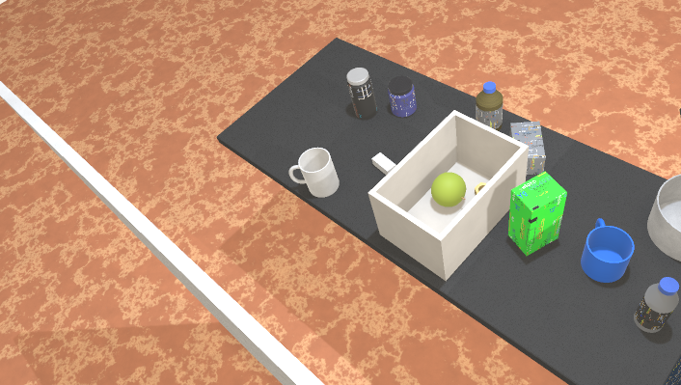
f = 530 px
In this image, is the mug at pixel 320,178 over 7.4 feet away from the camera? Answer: no
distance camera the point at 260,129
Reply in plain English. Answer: Looking through the camera, the point at 260,129 is about 5.2 feet away.
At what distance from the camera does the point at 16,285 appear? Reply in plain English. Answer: In this image, the depth of the point at 16,285 is roughly 8.1 feet.
